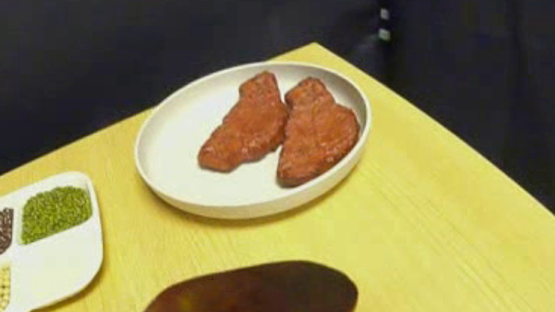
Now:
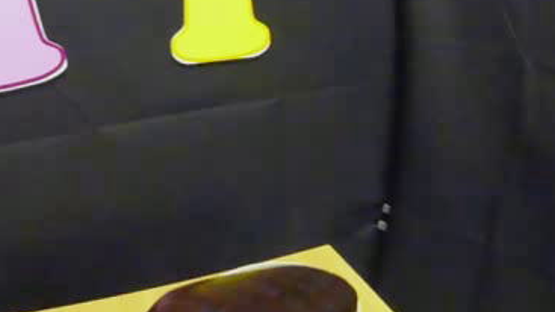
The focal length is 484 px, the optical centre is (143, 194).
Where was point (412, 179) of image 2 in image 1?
out of view
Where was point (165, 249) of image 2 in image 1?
[118, 95]
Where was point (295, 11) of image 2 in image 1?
out of view
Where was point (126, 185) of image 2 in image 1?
[44, 25]
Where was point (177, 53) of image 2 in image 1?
out of view
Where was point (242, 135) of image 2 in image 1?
out of view
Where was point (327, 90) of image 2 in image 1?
out of view
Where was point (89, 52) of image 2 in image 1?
out of view
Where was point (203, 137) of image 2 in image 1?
out of view
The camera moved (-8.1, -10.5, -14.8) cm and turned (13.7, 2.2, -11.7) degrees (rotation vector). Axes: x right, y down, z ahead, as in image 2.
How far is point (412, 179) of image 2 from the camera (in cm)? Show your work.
In image 1: out of view, so can't triangulate
Estimated depth ≈ 83.1 cm
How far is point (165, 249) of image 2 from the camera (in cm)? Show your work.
In image 1: (118, 95)
Lens distortion: too large to triangulate
Estimated depth ≈ 80.4 cm
